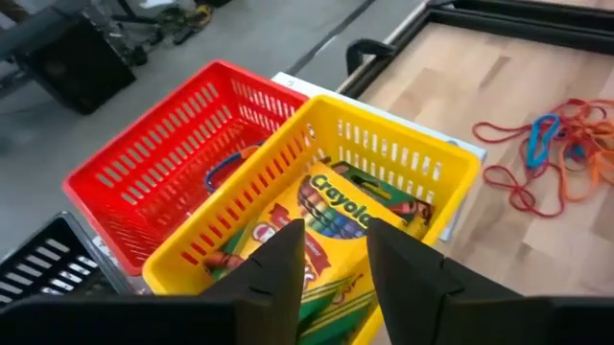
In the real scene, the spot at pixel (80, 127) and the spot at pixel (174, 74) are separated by 76.8 centimeters, point to point.
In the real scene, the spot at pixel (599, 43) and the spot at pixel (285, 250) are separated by 56.5 centimeters, point to point.
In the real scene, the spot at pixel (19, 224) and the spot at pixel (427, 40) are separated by 229.8 centimeters, point to point.
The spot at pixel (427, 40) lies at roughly 52.9 centimeters from the camera.
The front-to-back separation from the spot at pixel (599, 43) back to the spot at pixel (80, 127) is 179.3 centimeters.
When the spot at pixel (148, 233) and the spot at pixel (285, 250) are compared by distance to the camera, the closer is the spot at pixel (285, 250).
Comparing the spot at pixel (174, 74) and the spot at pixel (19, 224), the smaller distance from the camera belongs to the spot at pixel (19, 224).
